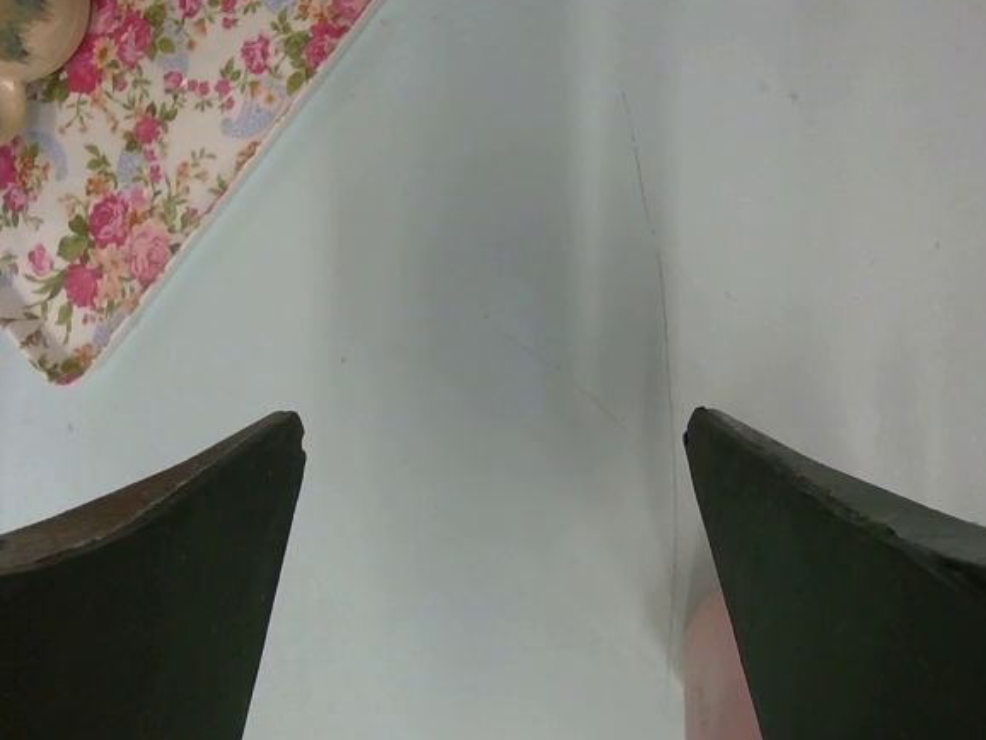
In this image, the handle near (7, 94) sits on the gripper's left.
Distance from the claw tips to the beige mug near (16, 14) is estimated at 13.0 in.
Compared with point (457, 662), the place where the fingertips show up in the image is higher.
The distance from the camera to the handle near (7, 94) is 13.5 in.
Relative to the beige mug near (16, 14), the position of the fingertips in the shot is lower.
